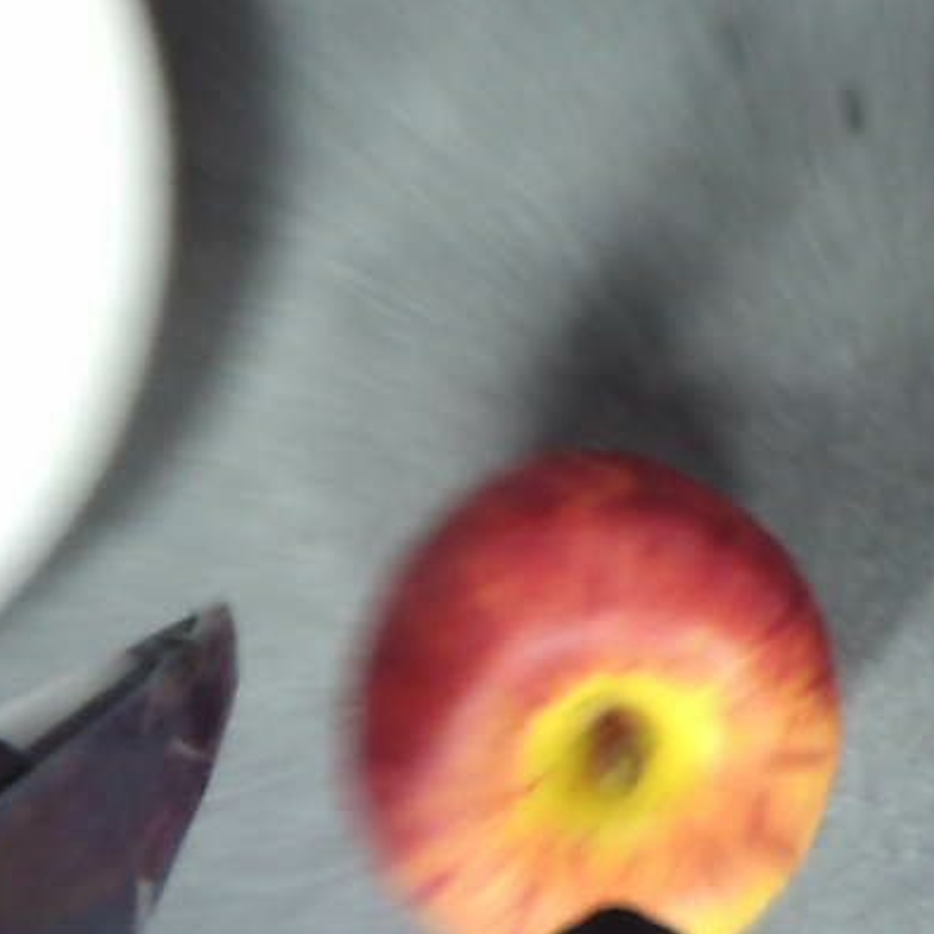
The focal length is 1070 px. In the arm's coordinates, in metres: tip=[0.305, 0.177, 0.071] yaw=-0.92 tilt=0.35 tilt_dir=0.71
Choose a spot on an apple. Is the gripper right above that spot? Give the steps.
Apple: pixel (598, 714)
Where the gripper would land: (598, 634)
Offset right in the image ≈ 0.000 m
Offset up in the image ≈ -0.011 m
Image right, in the arm's axes = (cos(yaw), sin(yaw)) = (cos(-0.92), sin(-0.92)) = (0.606, -0.796)
Image up, in the arm's axes = (-sin(yaw), cos(yaw)) = (0.796, 0.606)
Move = offset right × image right + offset up × image up = 0.000 × (0.606, -0.796) + (-0.011) × (0.796, 0.606) = (-0.009, -0.007) m
New position = tip + move = (0.305, 0.177) + (-0.009, -0.007) = (0.296, 0.170) m
Length of the move = √((-0.009)² + (-0.007)²) = 0.011 m
Lined up (within 0.02 m)? 0.011 < 0.02, so yes
